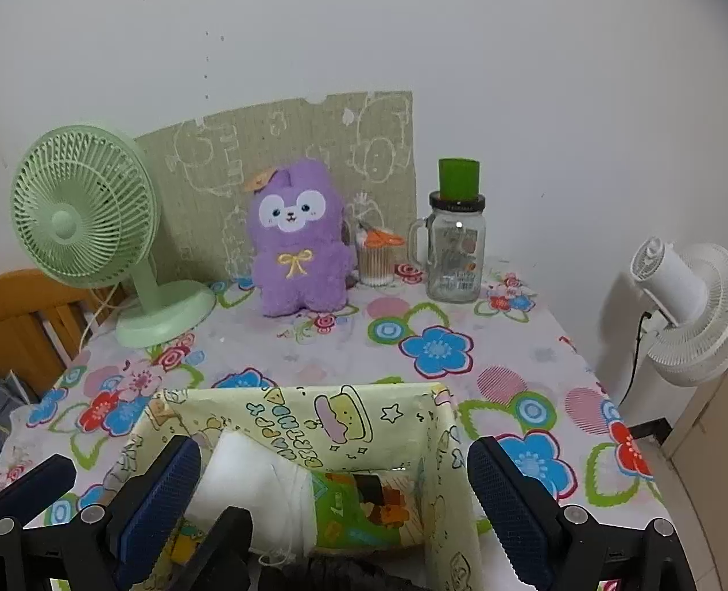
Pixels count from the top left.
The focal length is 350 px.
1. Along the viewing direction, how far away is the spot at pixel column 287, row 509, in cm? Return JSON.
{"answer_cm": 18.3}
2. How far do you reckon the spot at pixel column 298, row 564 is from the spot at pixel column 464, row 523, in cm? Return JSON.
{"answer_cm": 9.5}
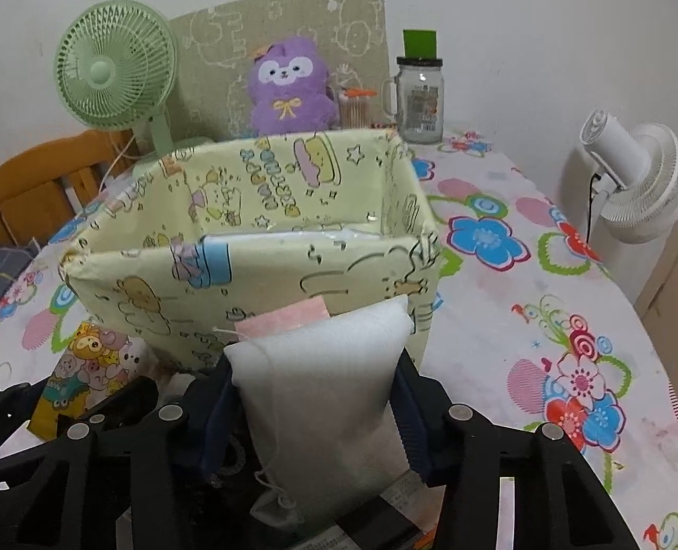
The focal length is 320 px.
3. Along the viewing direction, how far away is the spot at pixel column 513, row 108, in cm? Return JSON.
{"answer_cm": 54.3}
4. How far do you reckon the spot at pixel column 554, row 245 is from the spot at pixel column 85, row 266, in cm? Return JSON.
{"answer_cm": 36.3}
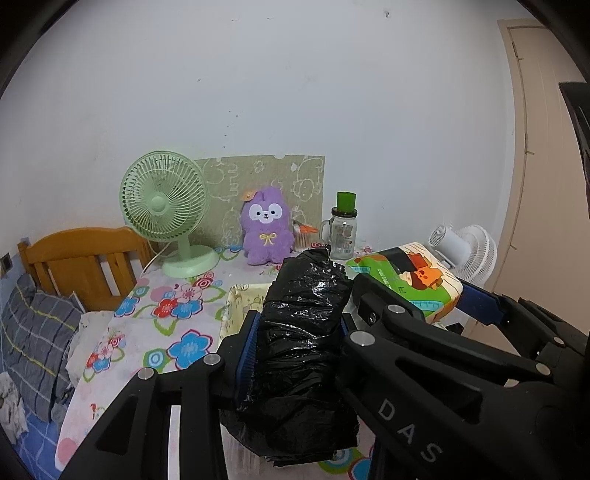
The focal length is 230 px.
5. Along the viewing direction, how far away is the spot at pixel column 233, row 195, in cm? Return JSON.
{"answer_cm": 65.2}
6. How far do you reckon the spot at pixel column 371, row 298 is from the spot at pixel column 291, row 226, in cm? Return JSON.
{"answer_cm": 62.1}
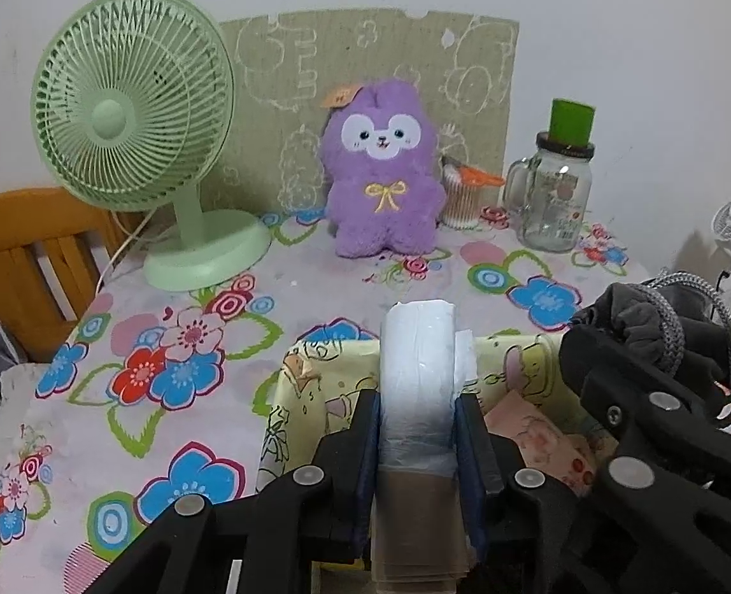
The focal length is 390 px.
7. Along the viewing direction, how far away is the spot at pixel column 361, row 455, in cm? Return JSON.
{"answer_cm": 8.3}
8. How far do you reckon the spot at pixel column 361, row 455 is from the spot at pixel column 347, row 30, in cm? Return JSON.
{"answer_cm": 49.7}
